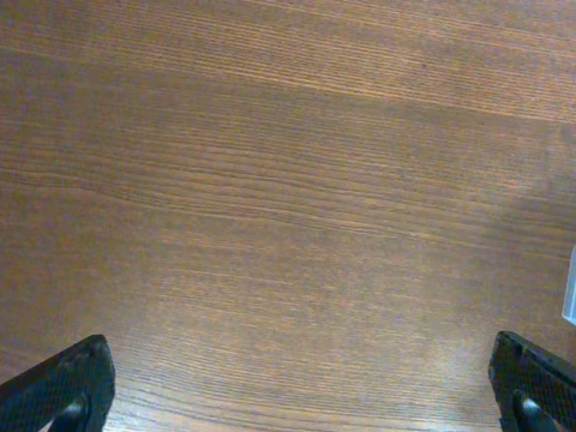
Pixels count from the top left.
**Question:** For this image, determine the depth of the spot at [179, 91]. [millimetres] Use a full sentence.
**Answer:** The range from the camera to the spot at [179, 91] is 304 millimetres.

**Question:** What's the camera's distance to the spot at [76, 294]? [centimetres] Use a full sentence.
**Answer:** The spot at [76, 294] sits 31.0 centimetres from the camera.

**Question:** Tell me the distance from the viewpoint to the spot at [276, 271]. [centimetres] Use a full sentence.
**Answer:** Looking through the camera, the spot at [276, 271] is about 30.3 centimetres away.

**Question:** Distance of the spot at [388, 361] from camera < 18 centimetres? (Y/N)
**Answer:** N

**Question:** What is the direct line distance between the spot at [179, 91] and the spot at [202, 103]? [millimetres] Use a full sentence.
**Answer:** Measured in 3D, the distance from the spot at [179, 91] to the spot at [202, 103] is 20 millimetres.

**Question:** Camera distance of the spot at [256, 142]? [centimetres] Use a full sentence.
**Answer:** The depth of the spot at [256, 142] is 30.2 centimetres.

